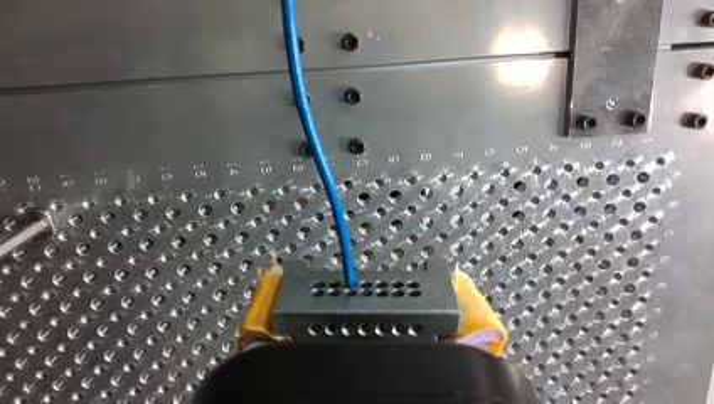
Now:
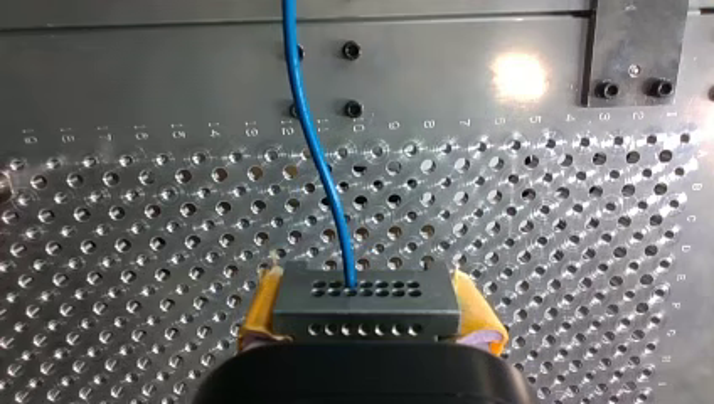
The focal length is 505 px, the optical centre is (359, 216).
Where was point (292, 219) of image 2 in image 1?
[304, 244]
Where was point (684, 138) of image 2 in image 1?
[659, 161]
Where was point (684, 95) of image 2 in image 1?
[658, 123]
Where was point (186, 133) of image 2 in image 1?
[206, 173]
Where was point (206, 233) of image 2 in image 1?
[227, 259]
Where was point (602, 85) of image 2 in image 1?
[581, 117]
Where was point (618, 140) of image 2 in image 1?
[599, 165]
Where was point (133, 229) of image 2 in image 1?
[162, 258]
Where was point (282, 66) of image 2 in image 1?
[290, 110]
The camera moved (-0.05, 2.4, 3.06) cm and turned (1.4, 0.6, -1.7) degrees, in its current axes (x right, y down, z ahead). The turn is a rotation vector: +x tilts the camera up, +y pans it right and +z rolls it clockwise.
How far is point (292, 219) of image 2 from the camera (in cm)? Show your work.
In image 1: (304, 244)
Lens distortion: small
Corrected for the turn = (304, 244) rotated by (-1.4, -0.6, 1.7) degrees = (298, 255)
Parallax in y = 255 - 219 = 36 px
Pixels from centre = 255 - 216 = 39 px
Depth = (focal length · move down - pixels from centre · move ahead) / parallax = (505 · 2.4 - 39 · 3.06) / 36 = (1212 - 119.34) / 36 = 1092.66 / 36 = 30.4 cm
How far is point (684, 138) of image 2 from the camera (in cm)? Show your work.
In image 1: (659, 161)
Lens distortion: small
Corrected for the turn = (659, 161) rotated by (-1.4, -0.6, 1.7) degrees = (653, 183)
Parallax in y = 183 - 138 = 45 px
Pixels from centre = 183 - 216 = -33 px
Depth = (focal length · move down - pixels from centre · move ahead) / parallax = (505 · 2.4 - (-33) · 3.06) / 45 = (1212 - (-100.98)) / 45 = 1312.98 / 45 = 29.2 cm
